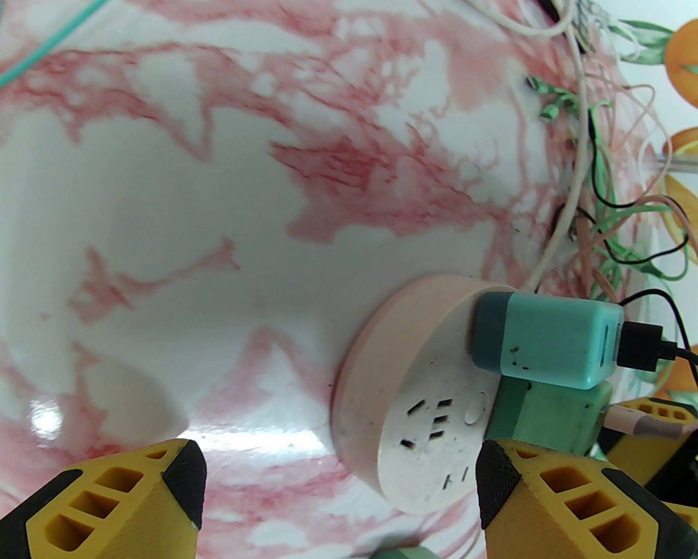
Tell me if the socket at x=419, y=431 is nearer to the camera than 6.9 centimeters. no
How far from the camera would you say point x=96, y=138 is (centimeters)? 7.7 centimeters
Could you estimate how far point x=155, y=282 is from the camera (centimeters)? 9.3 centimeters
what depth is point x=90, y=88 at
In centimeters, please. 7.2 centimeters
Could you figure out which of point x=519, y=132 and point x=481, y=424 is farther away? point x=519, y=132
What is the distance between the camera and point x=513, y=184 (centimeters)? 17.2 centimeters
Estimate the camera's range to point x=480, y=206. In centimeters, please. 15.9 centimeters
